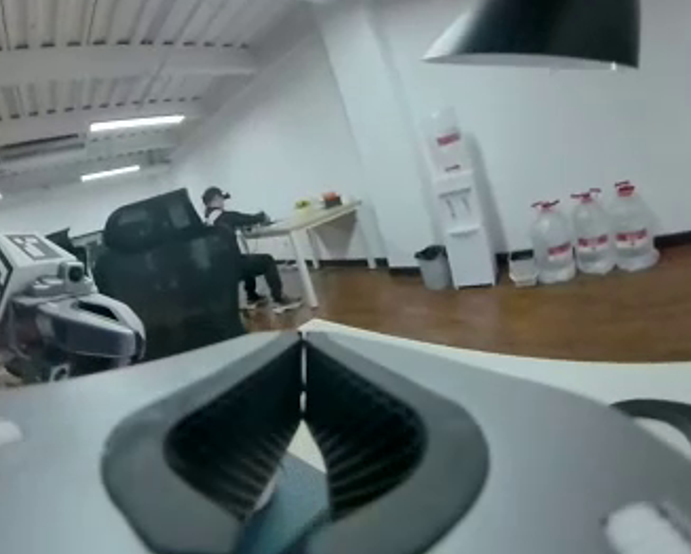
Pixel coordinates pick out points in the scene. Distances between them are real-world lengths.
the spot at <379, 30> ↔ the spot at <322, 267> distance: 2.84 m
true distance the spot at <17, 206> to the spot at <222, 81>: 3.61 m
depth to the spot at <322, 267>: 4.15 m
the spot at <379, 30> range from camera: 2.24 m
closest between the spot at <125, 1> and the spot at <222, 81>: the spot at <125, 1>
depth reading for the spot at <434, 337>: 2.06 m
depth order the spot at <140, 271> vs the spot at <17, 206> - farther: the spot at <17, 206>
